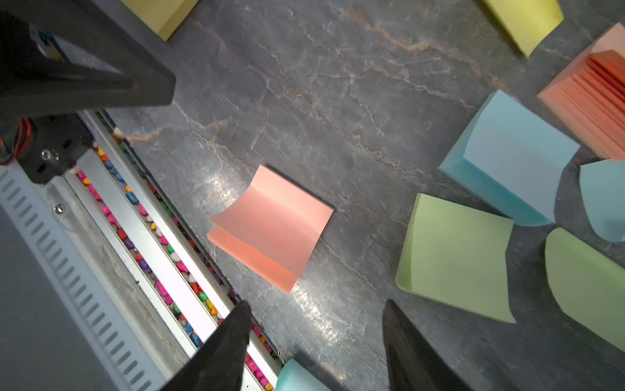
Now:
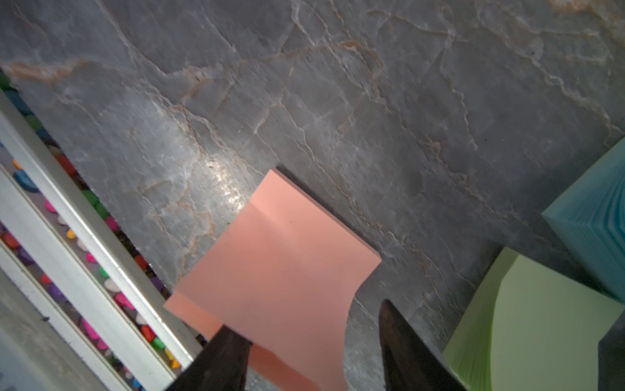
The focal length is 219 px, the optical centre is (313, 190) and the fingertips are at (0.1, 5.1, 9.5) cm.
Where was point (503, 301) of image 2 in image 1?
[419, 228]
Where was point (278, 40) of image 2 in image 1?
[260, 98]
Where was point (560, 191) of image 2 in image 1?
[447, 151]
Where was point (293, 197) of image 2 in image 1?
[275, 179]
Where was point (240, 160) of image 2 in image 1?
[245, 165]
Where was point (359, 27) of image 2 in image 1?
[301, 83]
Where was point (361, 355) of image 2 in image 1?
[336, 287]
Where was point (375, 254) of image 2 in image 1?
[331, 210]
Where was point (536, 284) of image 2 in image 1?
[440, 213]
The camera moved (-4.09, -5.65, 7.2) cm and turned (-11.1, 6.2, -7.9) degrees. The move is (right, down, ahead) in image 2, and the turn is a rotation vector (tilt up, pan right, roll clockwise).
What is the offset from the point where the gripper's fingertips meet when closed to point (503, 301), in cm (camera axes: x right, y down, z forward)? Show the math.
Match in image 1: (419, 228)
Lens distortion: small
Without the rotation = (419, 228) rotated by (11.1, -6.2, 7.9) degrees = (386, 196)
Disparity in x = 386 - 503 = -117 px
Pixels from centre = 386 - 313 = 73 px
Depth = (focal length * move right - pixels from centre * move ahead) / disparity = (219 * (-4.09) - 73 * 7.2) / (-117) = (-895.71 - 525.6) / (-117) = -1421.31 / (-117) = 12.1 cm
Right of the camera: about 10.5 cm
Down from the camera: about 5.8 cm
From the fingertips = (right, down, depth) - fingertips = (10.5, 5.8, 12.1) - (0.1, 5.1, 9.5) = (10.4, 0.7, 2.6) cm
Between the fingers? no
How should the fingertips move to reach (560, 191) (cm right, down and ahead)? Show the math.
Match in image 1: (447, 151)
Lens distortion: small
Without the rotation = (447, 151) rotated by (11.1, -6.2, 7.9) degrees = (428, 126)
Disparity in x = 428 - 560 = -132 px
Pixels from centre = 428 - 313 = 115 px
Depth = (focal length * move right - pixels from centre * move ahead) / disparity = (219 * (-4.09) - 115 * 7.2) / (-132) = (-895.71 - 828) / (-132) = -1723.71 / (-132) = 13.1 cm
Right of the camera = (x - centre x) * depth / focal length = (560 - 313) * 13.1 / 219 = 14.8 cm
Down from the camera = (y - centre y) * depth / focal length = (191 - 190) * 13.1 / 219 = 0.1 cm
From the fingertips = (right, down, depth) - fingertips = (14.8, 0.1, 13.1) - (0.1, 5.1, 9.5) = (14.7, -5.0, 3.6) cm
Between the fingers? no
